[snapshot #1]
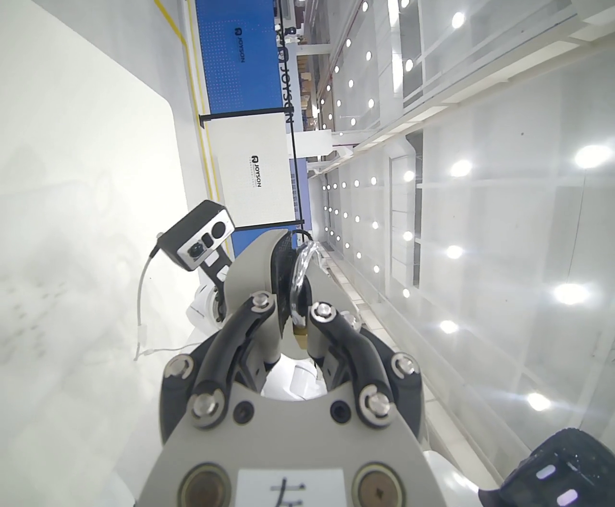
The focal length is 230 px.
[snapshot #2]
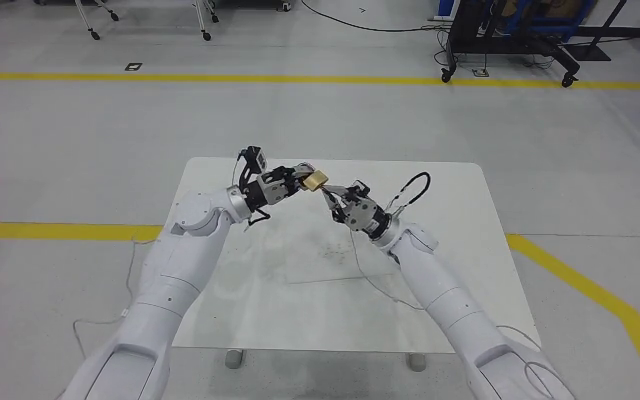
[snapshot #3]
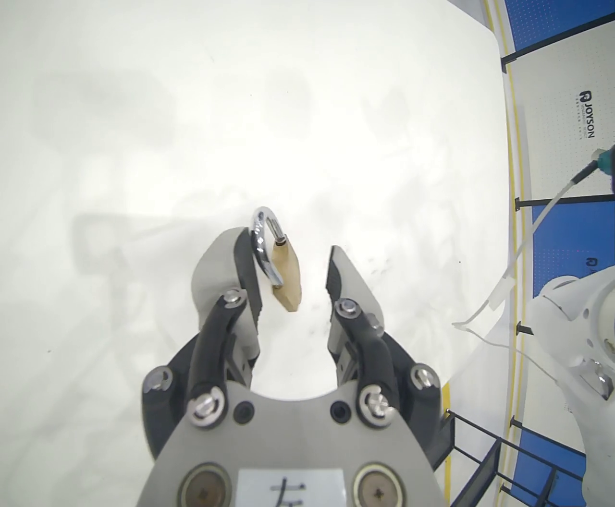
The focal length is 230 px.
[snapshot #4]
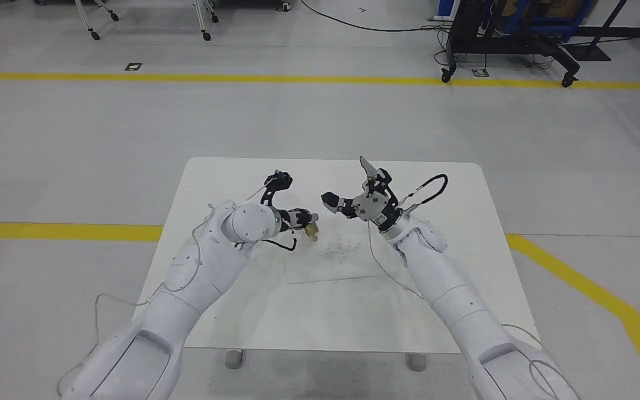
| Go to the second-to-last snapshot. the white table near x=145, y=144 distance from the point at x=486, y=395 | 11.5 ft. |
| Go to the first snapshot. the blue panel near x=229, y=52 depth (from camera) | 9.0 ft. |
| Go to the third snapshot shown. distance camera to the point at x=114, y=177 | 0.4 ft. |
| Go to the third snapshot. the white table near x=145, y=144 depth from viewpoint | 0.4 ft. |
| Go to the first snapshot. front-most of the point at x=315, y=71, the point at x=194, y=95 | The point at x=194, y=95. |
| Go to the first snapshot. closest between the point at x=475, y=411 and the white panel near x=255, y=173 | The white panel near x=255, y=173. |
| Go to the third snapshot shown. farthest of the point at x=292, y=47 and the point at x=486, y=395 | The point at x=486, y=395. |
